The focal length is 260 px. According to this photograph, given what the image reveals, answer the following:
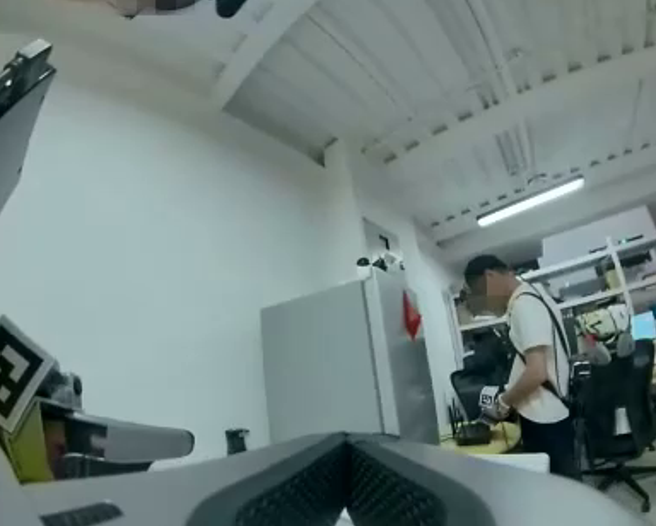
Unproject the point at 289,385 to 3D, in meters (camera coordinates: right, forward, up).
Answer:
(-0.151, 0.901, -0.458)

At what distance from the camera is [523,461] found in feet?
0.899

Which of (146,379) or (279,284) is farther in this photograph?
(279,284)

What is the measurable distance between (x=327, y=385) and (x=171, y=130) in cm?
142.9

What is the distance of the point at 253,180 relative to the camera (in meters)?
1.494

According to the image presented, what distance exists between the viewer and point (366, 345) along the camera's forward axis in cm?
76.0

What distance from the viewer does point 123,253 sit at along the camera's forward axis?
871 millimetres

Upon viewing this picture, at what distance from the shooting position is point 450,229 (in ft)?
10.920

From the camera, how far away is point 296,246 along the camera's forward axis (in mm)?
1547

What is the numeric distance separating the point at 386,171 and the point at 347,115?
2.358 feet

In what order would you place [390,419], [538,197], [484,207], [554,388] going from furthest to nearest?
[484,207] → [538,197] → [554,388] → [390,419]

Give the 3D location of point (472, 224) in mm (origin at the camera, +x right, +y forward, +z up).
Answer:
(1876, 3123, 552)

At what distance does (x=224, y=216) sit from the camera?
126.7 centimetres

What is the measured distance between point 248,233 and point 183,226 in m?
0.332

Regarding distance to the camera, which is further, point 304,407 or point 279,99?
point 279,99

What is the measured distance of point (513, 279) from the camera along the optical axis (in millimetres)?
1060

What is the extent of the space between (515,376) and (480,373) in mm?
1115

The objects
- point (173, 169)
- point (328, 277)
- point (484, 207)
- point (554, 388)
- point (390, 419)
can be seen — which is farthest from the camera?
point (484, 207)

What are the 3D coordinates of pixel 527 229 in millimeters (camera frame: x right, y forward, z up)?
(2549, 2837, 517)

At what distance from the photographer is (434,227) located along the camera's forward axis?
3.465 m

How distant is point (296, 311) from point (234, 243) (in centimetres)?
52.6

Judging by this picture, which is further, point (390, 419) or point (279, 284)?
point (279, 284)

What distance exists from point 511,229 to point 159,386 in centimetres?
384.7
